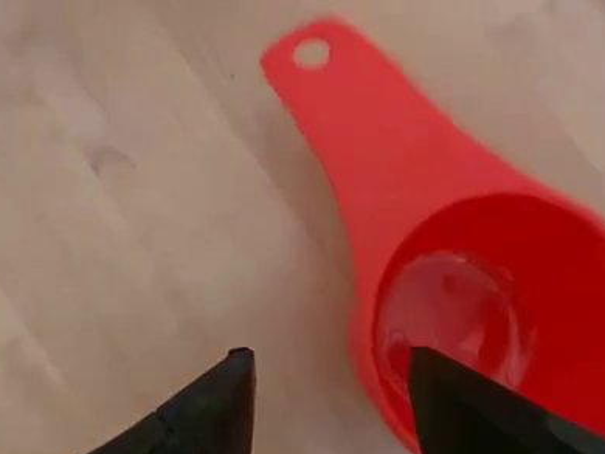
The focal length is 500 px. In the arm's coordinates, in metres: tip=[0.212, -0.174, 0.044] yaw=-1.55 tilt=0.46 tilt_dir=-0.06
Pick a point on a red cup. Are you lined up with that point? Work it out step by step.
Red cup: at (509, 323)
Going straight down, the gripper lands at: (308, 355)
Gap right in the picture ≈ 0.060 m
Gap up in the picture ≈ 0.011 m
Picture right, in the arm's axes = (cos(yaw), sin(yaw)) = (cos(-1.55), sin(-1.55)) = (0.021, -1.000)
Picture up, in the arm's axes = (-sin(yaw), cos(yaw)) = (1.000, 0.021)
Move = gap right × picture right + gap up × picture up = 0.060 × (0.021, -1.000) + 0.011 × (1.000, 0.021) = (0.012, -0.060) m
Target = tip + move = (0.212, -0.174) + (0.012, -0.060) = (0.224, -0.234) m
Length of the move = √(0.012² + (-0.060)²) = 0.061 m
Lined up (within 0.02 m)? 0.061 ≥ 0.02, so no
